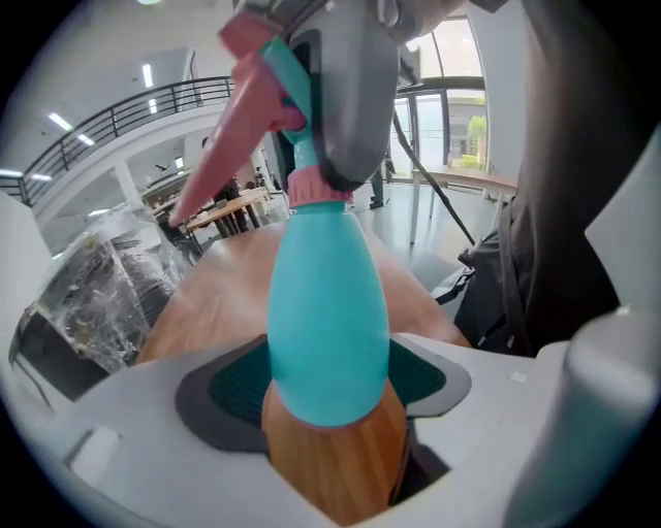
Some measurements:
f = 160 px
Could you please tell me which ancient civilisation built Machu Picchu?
The Inca
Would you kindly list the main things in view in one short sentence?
There is a spray bottle, a wooden table, a plastic-wrapped object, a dark bag, a curved railing, more tables and large windows.
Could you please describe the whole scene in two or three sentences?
A teal spray bottle with a pink trigger is in front of the camera, above a wooden surface, with the pale gripper around the lower part of the view. Behind it is a bright indoor space with tables, tall windows and a curved upper-level railing. Something wrapped in clear plastic sits on the left, and a dark bag is on the right.
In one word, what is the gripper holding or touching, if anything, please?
Bottle
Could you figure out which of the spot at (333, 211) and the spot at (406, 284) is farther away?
the spot at (406, 284)
